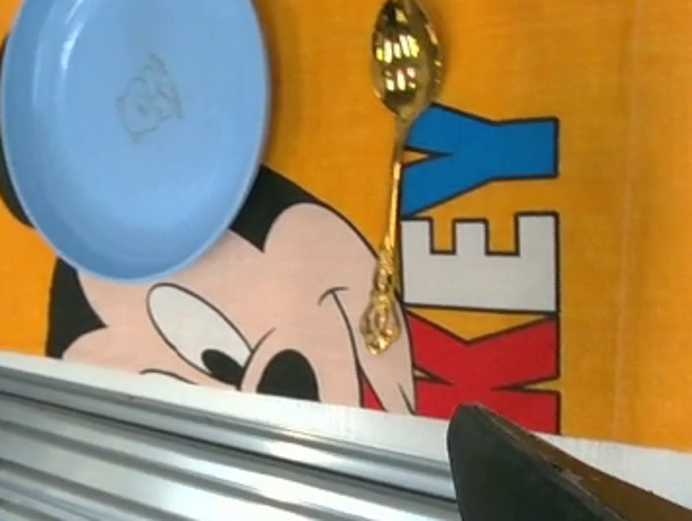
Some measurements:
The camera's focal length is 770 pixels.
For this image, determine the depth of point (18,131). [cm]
45.9 cm
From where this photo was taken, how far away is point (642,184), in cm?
32.2 cm
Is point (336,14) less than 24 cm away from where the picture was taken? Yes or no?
no
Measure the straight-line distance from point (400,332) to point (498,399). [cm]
5.4 cm
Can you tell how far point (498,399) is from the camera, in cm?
35.4 cm
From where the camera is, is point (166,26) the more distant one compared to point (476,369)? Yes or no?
yes
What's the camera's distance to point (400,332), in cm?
37.4 cm
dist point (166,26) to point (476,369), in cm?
24.8 cm
